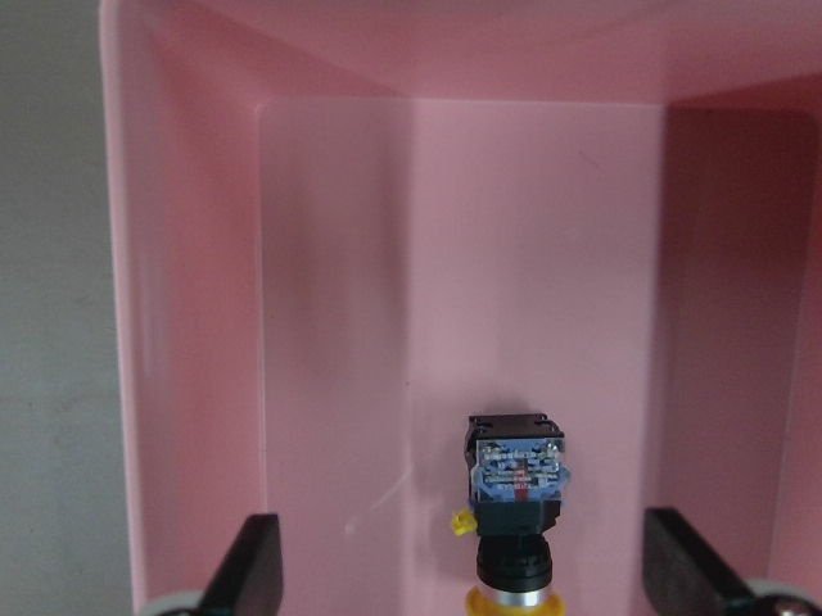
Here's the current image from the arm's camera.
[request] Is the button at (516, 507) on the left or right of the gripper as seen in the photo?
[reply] right
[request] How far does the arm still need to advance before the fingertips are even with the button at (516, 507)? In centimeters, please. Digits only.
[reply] 5.1
